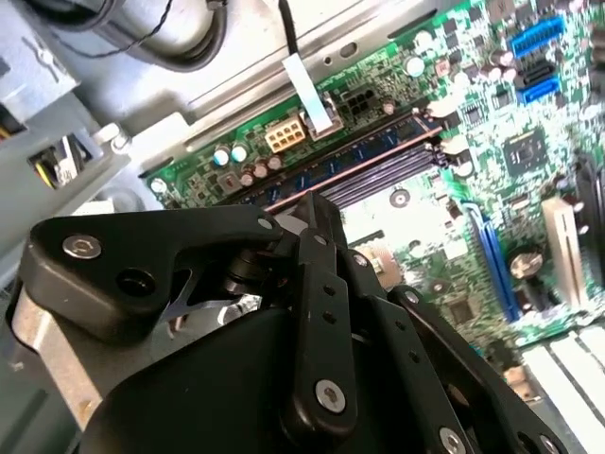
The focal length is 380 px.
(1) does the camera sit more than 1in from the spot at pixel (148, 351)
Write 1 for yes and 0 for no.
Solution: 1
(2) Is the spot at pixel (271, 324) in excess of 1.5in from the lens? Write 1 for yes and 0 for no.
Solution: 1
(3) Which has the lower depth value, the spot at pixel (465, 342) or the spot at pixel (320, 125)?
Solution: The spot at pixel (465, 342) is in front.
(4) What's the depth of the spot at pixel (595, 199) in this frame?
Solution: 8.3in from the camera.
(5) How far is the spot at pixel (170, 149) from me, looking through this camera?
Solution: It's roughly 8.3in from the lens.
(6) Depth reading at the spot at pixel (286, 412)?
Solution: Its depth is about 2.4in.
